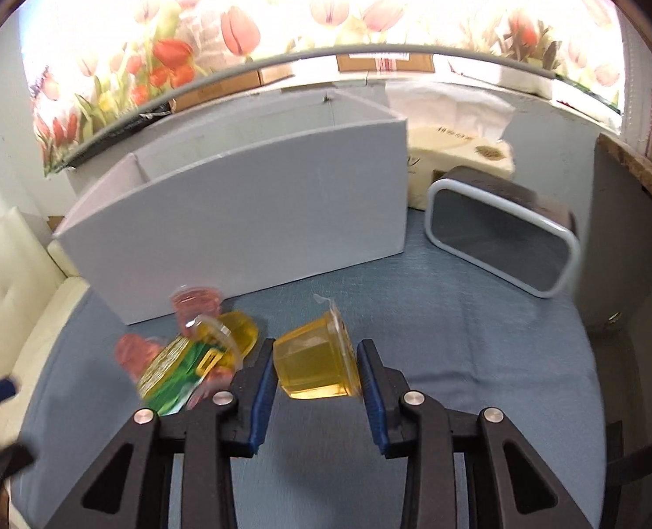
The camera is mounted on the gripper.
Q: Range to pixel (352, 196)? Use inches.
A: ~7.3 in
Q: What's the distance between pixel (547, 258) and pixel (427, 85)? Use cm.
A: ~18.6 cm
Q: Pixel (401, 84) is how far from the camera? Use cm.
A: ~21.3 cm
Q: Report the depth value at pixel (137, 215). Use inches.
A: ~5.9 in
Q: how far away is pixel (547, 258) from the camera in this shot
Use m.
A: ~0.153 m
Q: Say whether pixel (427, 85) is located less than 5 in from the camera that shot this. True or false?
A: false
